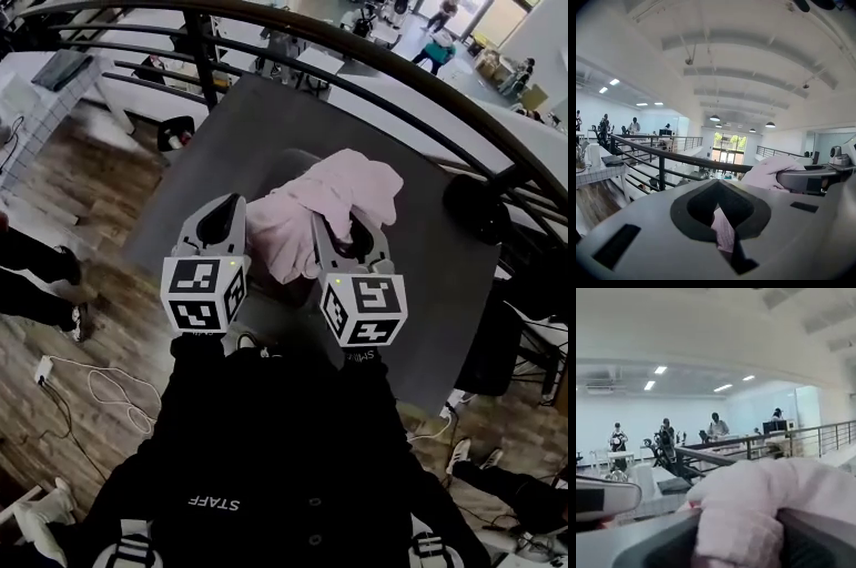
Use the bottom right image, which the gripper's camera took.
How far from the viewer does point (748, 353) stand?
2.96 meters

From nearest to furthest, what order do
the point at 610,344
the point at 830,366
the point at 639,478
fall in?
1. the point at 639,478
2. the point at 610,344
3. the point at 830,366

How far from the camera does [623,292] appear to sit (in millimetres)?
1950

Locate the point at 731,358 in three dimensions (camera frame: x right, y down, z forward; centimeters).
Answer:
(23.0, -113.7, 278.0)

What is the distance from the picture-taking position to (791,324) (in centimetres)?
353.7

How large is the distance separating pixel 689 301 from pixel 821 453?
4.62 meters

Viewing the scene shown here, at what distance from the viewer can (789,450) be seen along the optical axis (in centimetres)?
386.2

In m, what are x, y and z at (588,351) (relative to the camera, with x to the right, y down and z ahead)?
(-1.509, -0.855, 1.808)

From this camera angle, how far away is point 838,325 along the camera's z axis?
10.683 ft

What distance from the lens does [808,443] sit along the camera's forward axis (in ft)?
13.89

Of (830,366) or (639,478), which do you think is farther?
(830,366)

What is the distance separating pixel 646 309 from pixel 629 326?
0.35m

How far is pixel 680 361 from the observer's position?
7.767 feet

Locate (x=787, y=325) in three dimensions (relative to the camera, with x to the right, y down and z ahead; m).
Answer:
(1.602, -2.389, 3.516)

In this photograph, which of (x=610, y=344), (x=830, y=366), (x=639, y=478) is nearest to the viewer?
(x=639, y=478)

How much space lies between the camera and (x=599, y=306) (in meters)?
1.82

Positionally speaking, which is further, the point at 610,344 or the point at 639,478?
the point at 610,344

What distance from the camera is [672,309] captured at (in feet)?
7.51

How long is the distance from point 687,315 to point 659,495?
2.42 m

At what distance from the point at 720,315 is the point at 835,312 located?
108.15 inches

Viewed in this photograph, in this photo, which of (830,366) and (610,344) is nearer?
(610,344)

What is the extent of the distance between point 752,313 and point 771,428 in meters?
2.80

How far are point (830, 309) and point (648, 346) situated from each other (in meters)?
3.83
